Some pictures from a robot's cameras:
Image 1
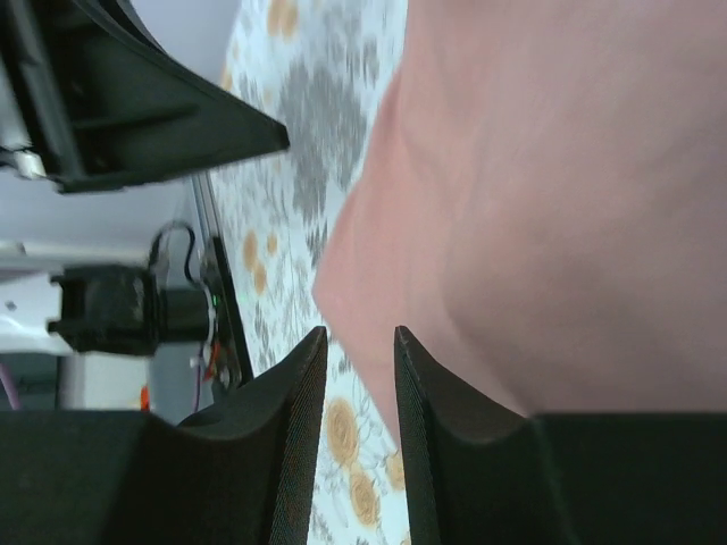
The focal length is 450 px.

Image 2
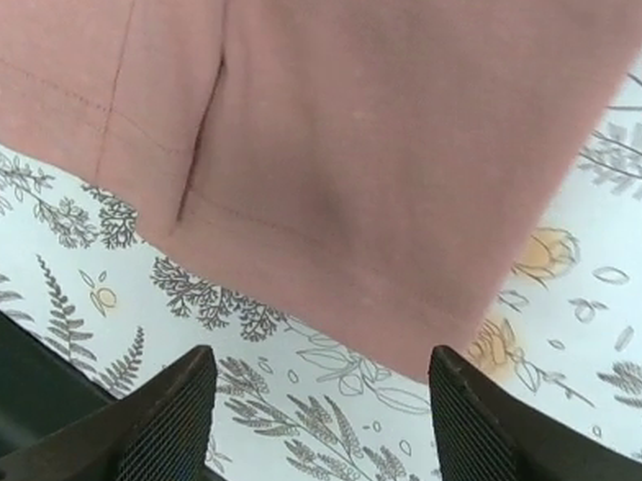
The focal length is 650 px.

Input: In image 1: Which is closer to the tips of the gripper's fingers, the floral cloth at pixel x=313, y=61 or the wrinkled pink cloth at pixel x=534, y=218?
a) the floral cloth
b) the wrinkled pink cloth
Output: b) the wrinkled pink cloth
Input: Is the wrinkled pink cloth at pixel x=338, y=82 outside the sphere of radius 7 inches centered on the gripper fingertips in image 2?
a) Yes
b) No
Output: b) No
